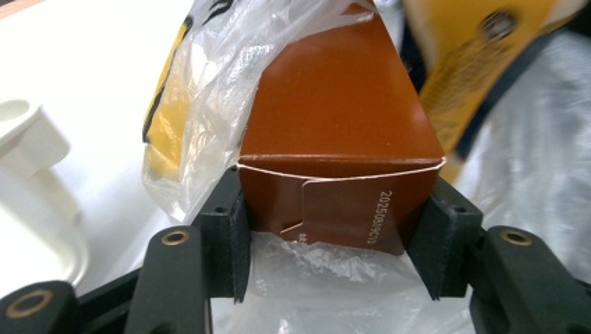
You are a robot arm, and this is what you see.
Am I right that the spot at pixel column 287, row 89 is closer to the camera than the spot at pixel column 488, row 159, or not? True or false?
true
Am I right that the brown carton at column 340, row 152 is closer to the camera than the spot at pixel column 149, row 77, or not? True or false?
true
Am I right that the spot at pixel column 78, row 316 is closer to the camera than the spot at pixel column 427, row 277, or not? True or false?
true
What's the camera depth reading for the spot at pixel column 209, row 71?
4.1 inches
